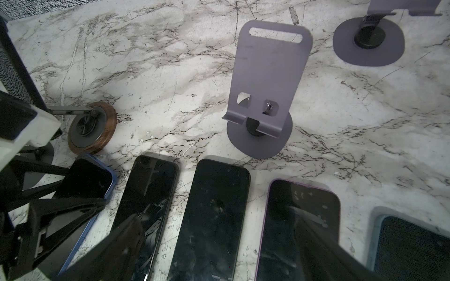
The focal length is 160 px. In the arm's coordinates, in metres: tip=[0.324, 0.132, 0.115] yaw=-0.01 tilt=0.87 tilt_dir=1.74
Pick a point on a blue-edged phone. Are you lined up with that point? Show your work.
Blue-edged phone: at (89, 180)
Going straight down, the gripper lands at: (237, 216)
Gap right in the picture ≈ -0.217 m
Gap up in the picture ≈ 0.041 m
Picture right, in the arm's axes = (cos(yaw), sin(yaw)) = (cos(-0.01), sin(-0.01)) = (1.000, -0.010)
Picture up, in the arm's axes = (-sin(yaw), cos(yaw)) = (0.010, 1.000)
Move = gap right · picture right + gap up · picture up = -0.217 · (1.000, -0.010) + 0.041 · (0.010, 1.000) = (-0.217, 0.043) m
Target = tip + move = (0.324, 0.132) + (-0.217, 0.043) = (0.107, 0.175) m
Length of the move = √((-0.217)² + 0.043²) = 0.221 m
Lined up (within 0.02 m)? 0.221 ≥ 0.02, so no
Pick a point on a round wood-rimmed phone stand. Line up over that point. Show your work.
Round wood-rimmed phone stand: at (92, 127)
Going straight down, the gripper lands at: (237, 216)
Gap right in the picture ≈ -0.239 m
Gap up in the picture ≈ 0.124 m
Picture right, in the arm's axes = (cos(yaw), sin(yaw)) = (cos(-0.01), sin(-0.01)) = (1.000, -0.010)
Picture up, in the arm's axes = (-sin(yaw), cos(yaw)) = (0.010, 1.000)
Move = gap right · picture right + gap up · picture up = -0.239 · (1.000, -0.010) + 0.124 · (0.010, 1.000) = (-0.238, 0.126) m
Target = tip + move = (0.324, 0.132) + (-0.238, 0.126) = (0.086, 0.258) m
Length of the move = √((-0.238)² + 0.126²) = 0.269 m
Lined up before moving (within 0.02 m)? 0.269 ≥ 0.02, so no
